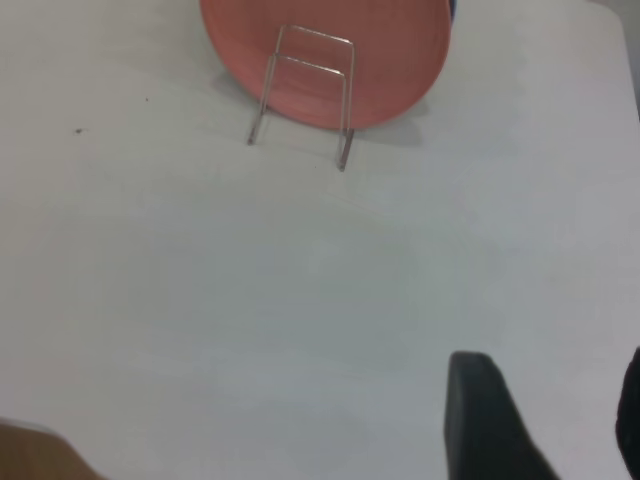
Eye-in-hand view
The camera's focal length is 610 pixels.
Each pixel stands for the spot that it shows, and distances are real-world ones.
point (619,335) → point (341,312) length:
222 mm
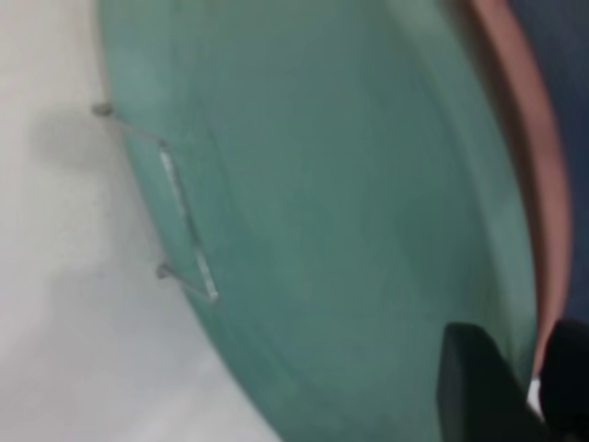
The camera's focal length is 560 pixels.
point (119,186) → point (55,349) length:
91 mm
